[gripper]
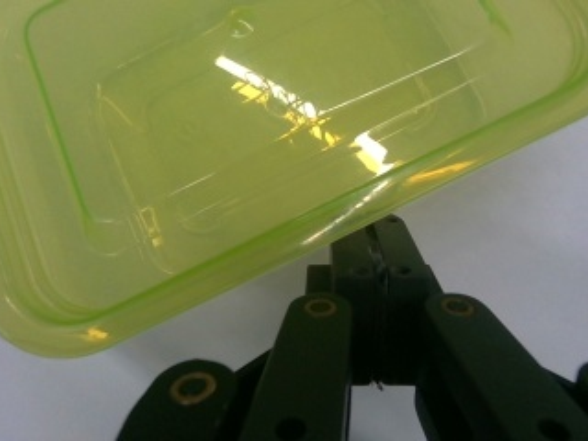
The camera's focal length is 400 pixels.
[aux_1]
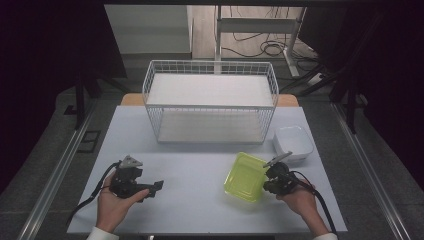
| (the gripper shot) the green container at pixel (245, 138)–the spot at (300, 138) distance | 1.9 cm |
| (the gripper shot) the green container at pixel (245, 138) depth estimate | 14.1 cm |
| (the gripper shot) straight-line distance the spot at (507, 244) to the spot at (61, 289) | 15.4 cm |
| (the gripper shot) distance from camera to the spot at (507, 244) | 12.7 cm |
